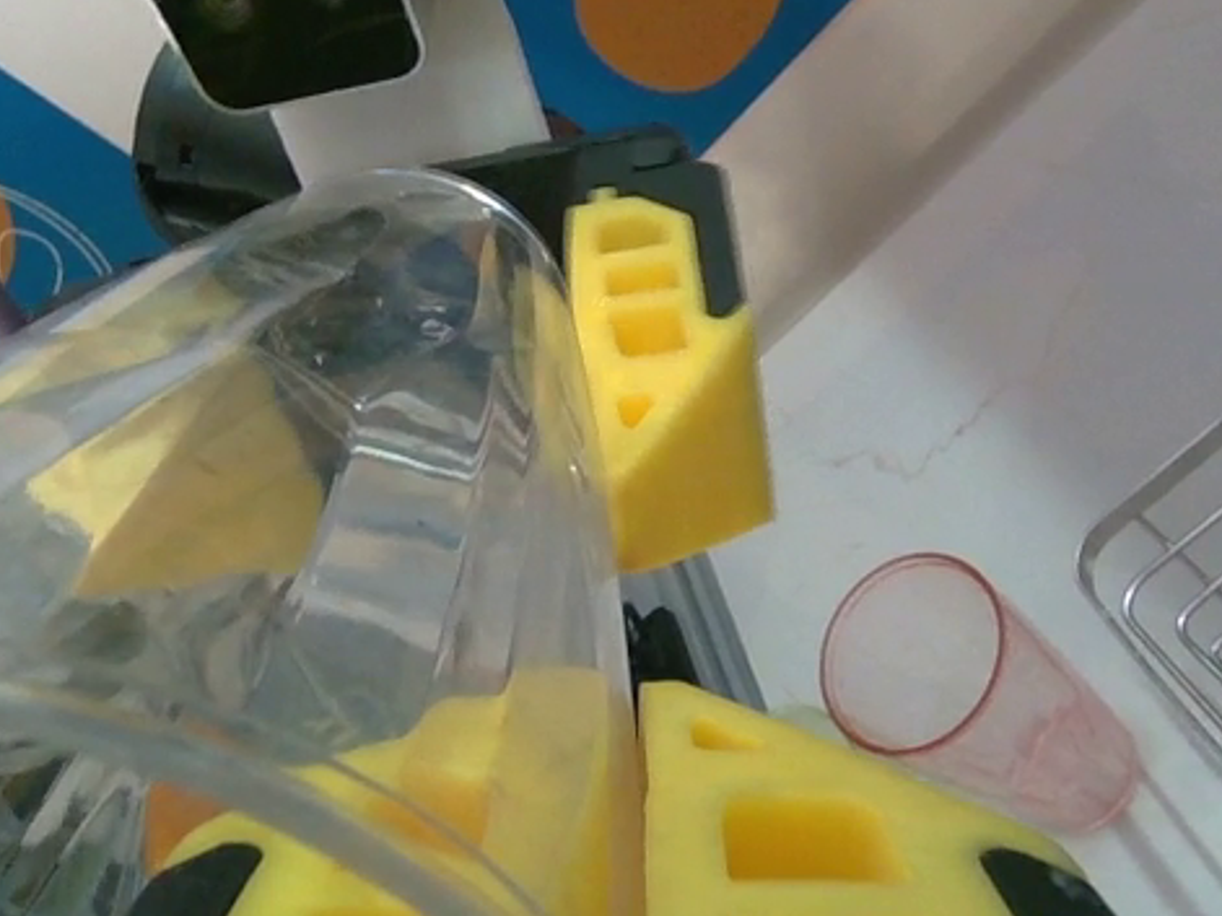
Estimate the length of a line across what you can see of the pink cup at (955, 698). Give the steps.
Actual span ≈ 15.0 cm
Opposite edges: (851, 590), (1084, 831)
Span in the image = √((1084 - 851)² + (831 - 590)²) = 335 px
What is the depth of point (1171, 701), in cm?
45.0
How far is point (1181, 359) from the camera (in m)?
0.54
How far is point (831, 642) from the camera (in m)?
0.43
